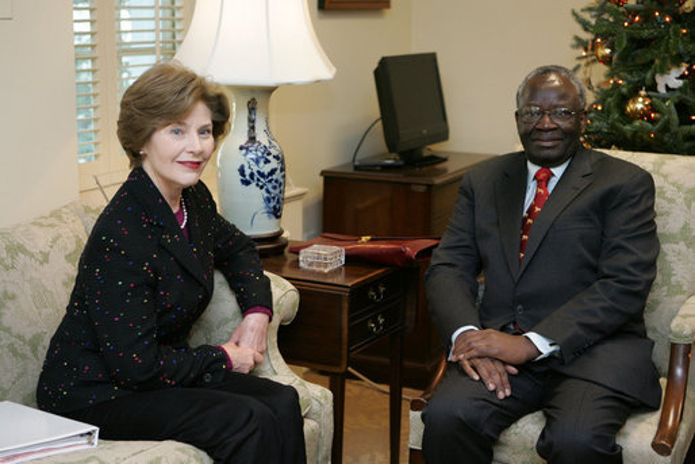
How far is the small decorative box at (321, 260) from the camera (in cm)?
271.7
